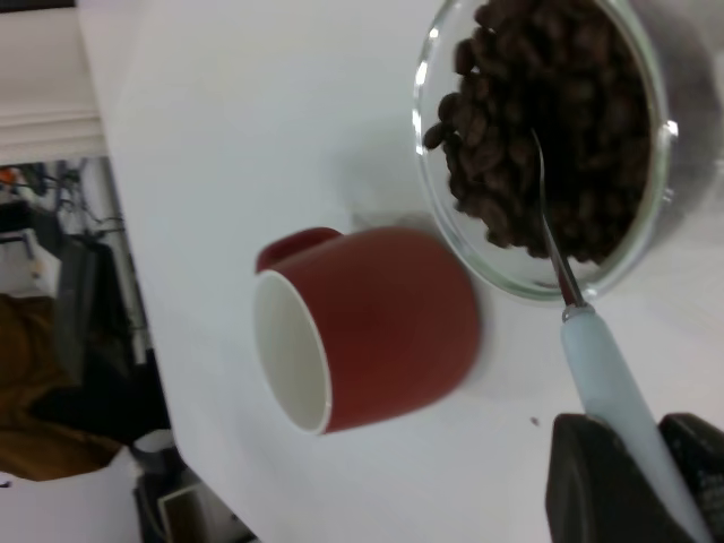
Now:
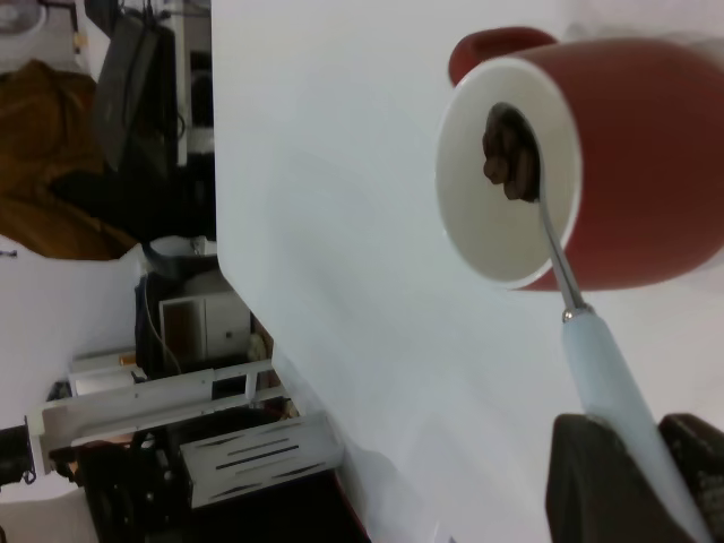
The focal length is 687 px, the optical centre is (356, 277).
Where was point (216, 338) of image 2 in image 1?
[222, 523]
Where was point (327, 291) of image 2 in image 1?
[262, 456]
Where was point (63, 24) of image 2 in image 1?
[19, 254]
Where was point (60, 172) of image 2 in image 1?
[36, 394]
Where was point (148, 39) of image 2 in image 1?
[90, 256]
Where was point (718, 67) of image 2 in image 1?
[437, 233]
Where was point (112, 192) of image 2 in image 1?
[89, 400]
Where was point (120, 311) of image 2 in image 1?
[122, 517]
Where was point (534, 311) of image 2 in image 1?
[397, 438]
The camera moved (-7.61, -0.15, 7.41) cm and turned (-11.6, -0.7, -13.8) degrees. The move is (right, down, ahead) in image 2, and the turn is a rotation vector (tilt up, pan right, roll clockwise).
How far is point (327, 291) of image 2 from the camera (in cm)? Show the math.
Match in image 1: (262, 456)
Lens distortion: small
With the camera's turn undone = (262, 456) rotated by (11.6, 0.7, 13.8) degrees = (251, 289)
Disparity in x = 251 - 327 = -76 px
Pixels from centre = 251 - 356 = -105 px
Depth = (focal length × move right - pixels from centre × move ahead) / disparity = (687 × (-7.61) - (-105) × 7.41) / (-76) = (-5228.07 - (-778.05)) / (-76) = -4450.02 / (-76) = 58.6 cm
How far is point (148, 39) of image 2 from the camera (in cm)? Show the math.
Match in image 1: (90, 256)
Lens distortion: small
With the camera's turn undone = (90, 256) rotated by (11.6, 0.7, 13.8) degrees = (120, 51)
Disparity in x = 120 - 148 = -28 px
Pixels from centre = 120 - 356 = -236 px
Depth = (focal length × move right - pixels from centre × move ahead) / disparity = (687 × (-7.61) - (-236) × 7.41) / (-28) = (-5228.07 - (-1748.76)) / (-28) = -3479.31 / (-28) = 124.3 cm
